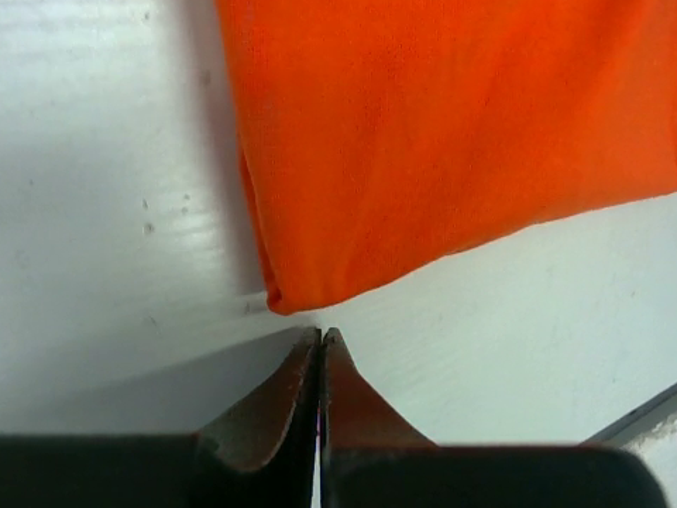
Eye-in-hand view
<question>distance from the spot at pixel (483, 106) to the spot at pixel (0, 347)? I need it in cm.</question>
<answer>13.7</answer>
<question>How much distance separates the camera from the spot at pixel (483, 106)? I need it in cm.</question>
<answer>16.1</answer>
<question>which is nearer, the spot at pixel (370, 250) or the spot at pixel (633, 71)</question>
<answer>spot at pixel (370, 250)</answer>
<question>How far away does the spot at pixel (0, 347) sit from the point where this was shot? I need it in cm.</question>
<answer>11.4</answer>
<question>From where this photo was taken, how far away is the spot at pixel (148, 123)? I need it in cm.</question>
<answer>12.0</answer>
